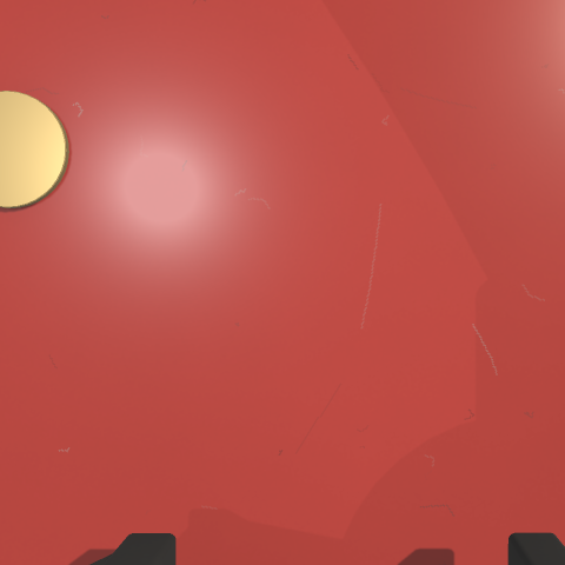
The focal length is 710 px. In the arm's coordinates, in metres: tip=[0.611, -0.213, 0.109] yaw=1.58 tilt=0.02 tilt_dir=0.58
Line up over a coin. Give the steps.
Coin: pixel (22, 150)
Going straight down, the gripper lands at: (342, 510)
Gap right in the image ≈ -0.066 m
Gap up in the image ≈ 0.076 m
Image right, in the arm's axes = (cos(yaw), sin(yaw)) = (cos(1.58), sin(1.58)) = (-0.009, 1.000)
Image up, in the arm's axes = (-sin(yaw), cos(yaw)) = (-1.000, -0.009)
Move = gap right × image right + gap up × image up = -0.066 × (-0.009, 1.000) + 0.076 × (-1.000, -0.009) = (-0.075, -0.067) m
Target = tip + move = (0.611, -0.213) + (-0.075, -0.067) = (0.536, -0.280) m
Distance to move = √((-0.075)² + (-0.067)²) = 0.101 m
Lined up to begin with (within 0.02 m)? 0.101 ≥ 0.02, so no
